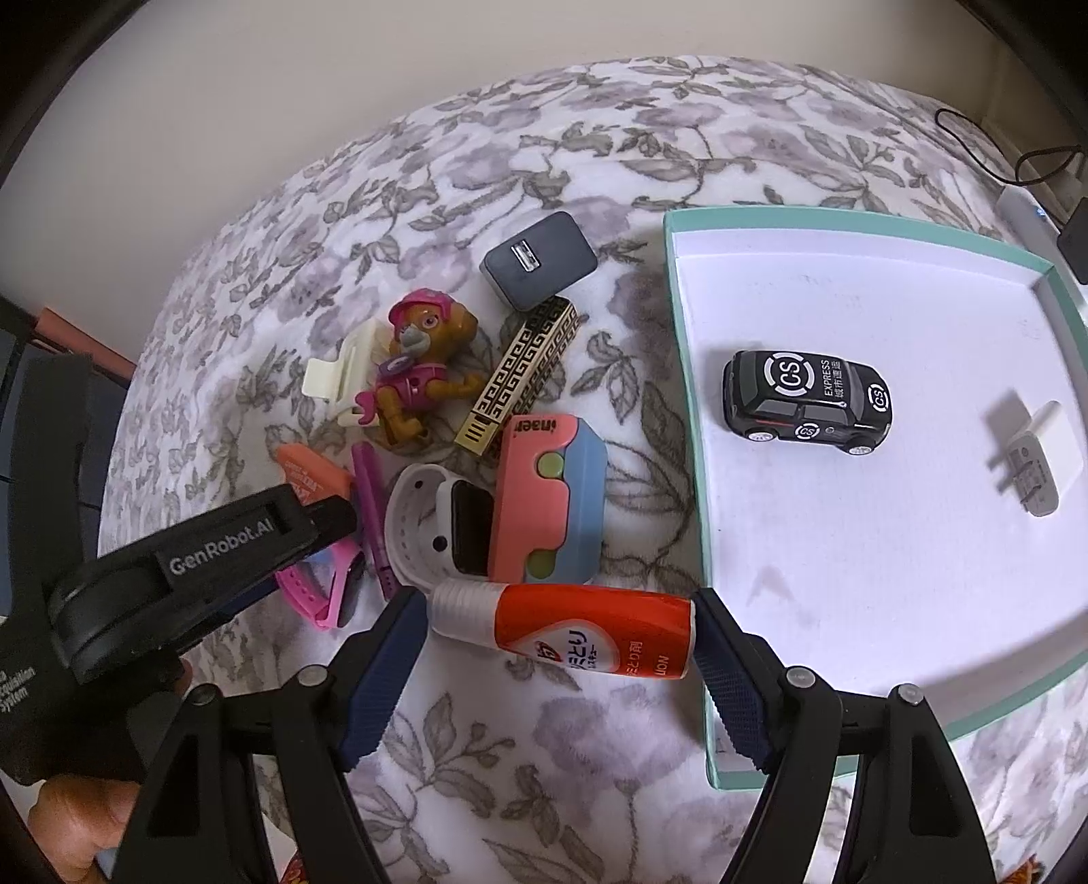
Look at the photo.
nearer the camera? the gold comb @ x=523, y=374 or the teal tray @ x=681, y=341 the teal tray
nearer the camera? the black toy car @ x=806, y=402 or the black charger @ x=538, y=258 the black toy car
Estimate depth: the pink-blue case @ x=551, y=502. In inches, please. ~5.9 in
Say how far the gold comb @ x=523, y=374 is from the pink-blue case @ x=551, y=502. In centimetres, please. ~5.4 cm
